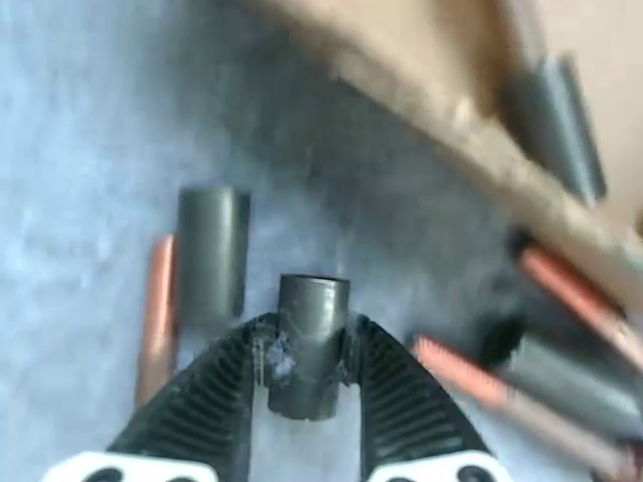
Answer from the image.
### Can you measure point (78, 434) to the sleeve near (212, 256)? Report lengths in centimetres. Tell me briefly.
Around 7.6 cm, point to point.

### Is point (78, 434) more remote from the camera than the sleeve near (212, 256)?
yes

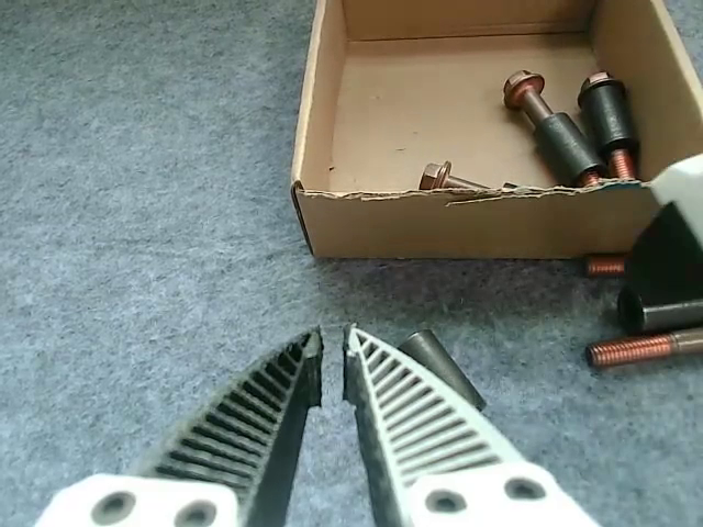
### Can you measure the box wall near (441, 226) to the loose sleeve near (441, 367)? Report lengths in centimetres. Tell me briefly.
Around 5.3 cm, point to point.

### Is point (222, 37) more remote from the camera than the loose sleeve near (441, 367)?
yes

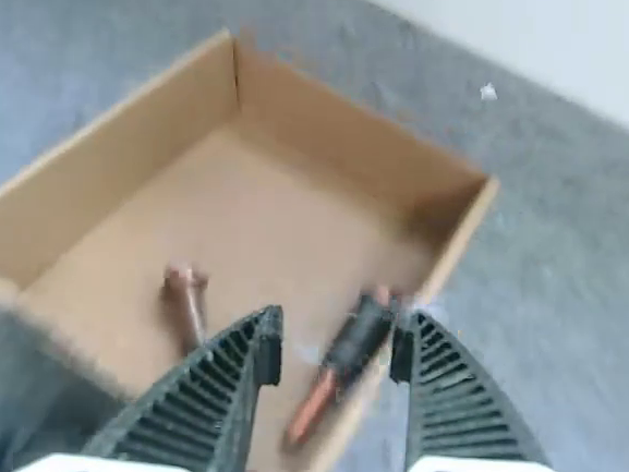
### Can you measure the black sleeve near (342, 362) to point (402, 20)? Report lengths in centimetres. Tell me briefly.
Around 25.6 cm, point to point.

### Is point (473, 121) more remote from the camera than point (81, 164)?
yes

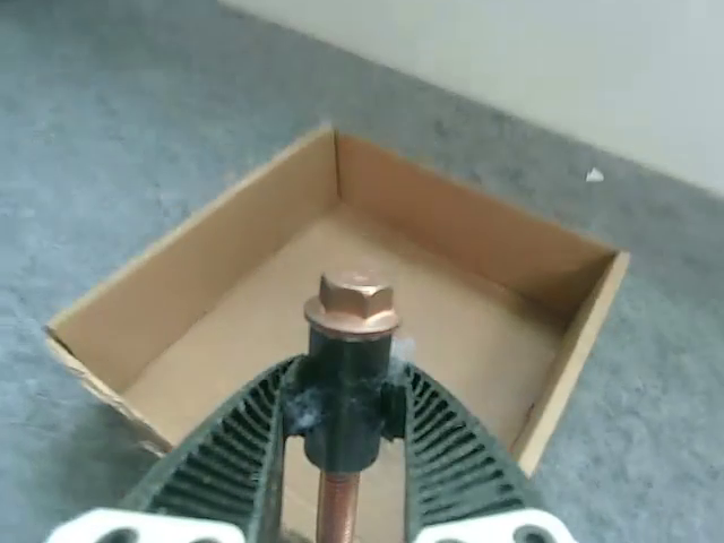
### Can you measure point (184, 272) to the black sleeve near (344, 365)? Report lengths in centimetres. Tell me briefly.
Around 13.1 cm, point to point.

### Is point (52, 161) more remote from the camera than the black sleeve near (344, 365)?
yes

